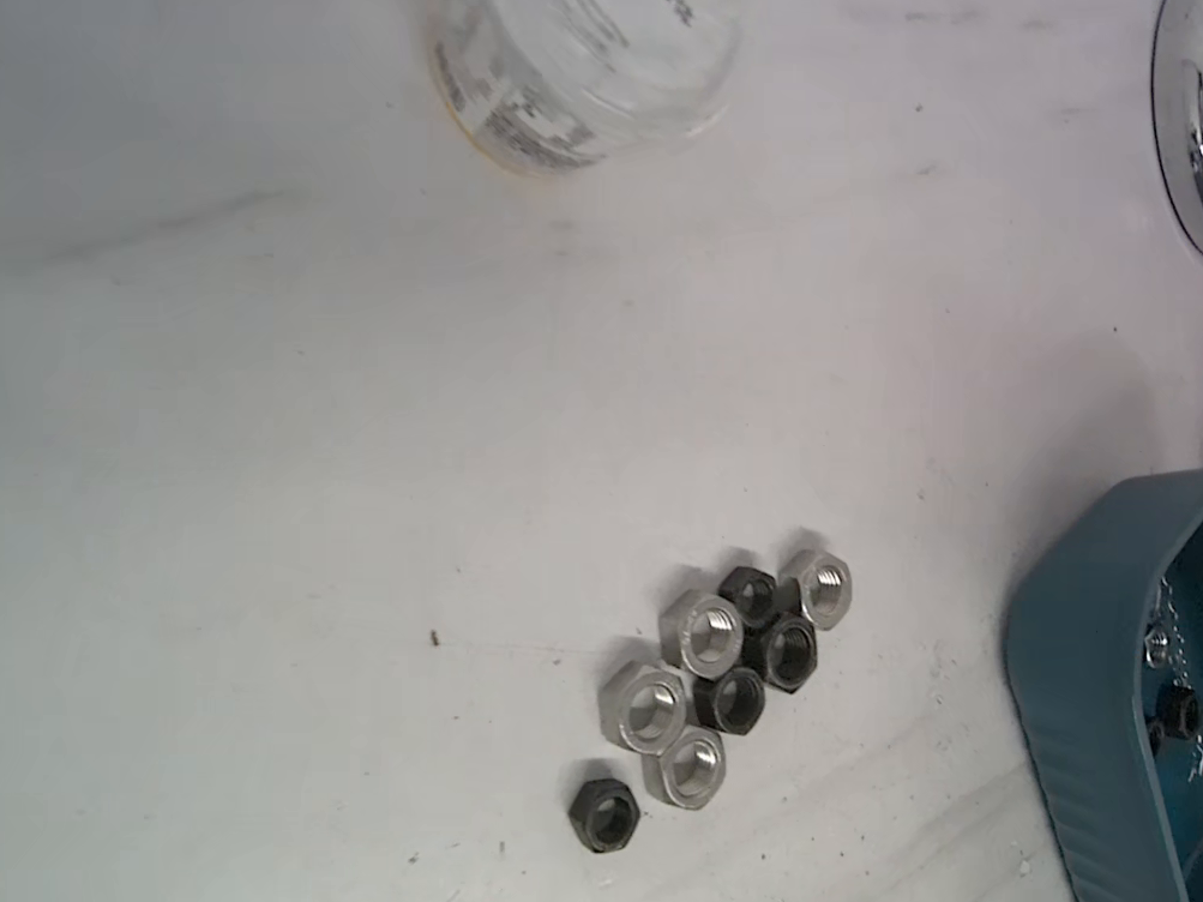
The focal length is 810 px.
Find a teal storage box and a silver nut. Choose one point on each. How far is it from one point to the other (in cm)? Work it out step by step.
Teal storage box: at (1197, 825), depth ≈ 45.1 cm
Silver nut: at (645, 695), depth ≈ 25.0 cm
Gap across the image ≈ 31.1 cm
Depth gap = 45.1 − 25.0 = 20.1 cm
Straight-line distance = √(gap across the image² + depth gap²) = √(31.1² + 20.1²) = 37.0 cm
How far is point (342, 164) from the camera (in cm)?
19.4
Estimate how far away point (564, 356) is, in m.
0.23
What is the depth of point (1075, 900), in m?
0.40
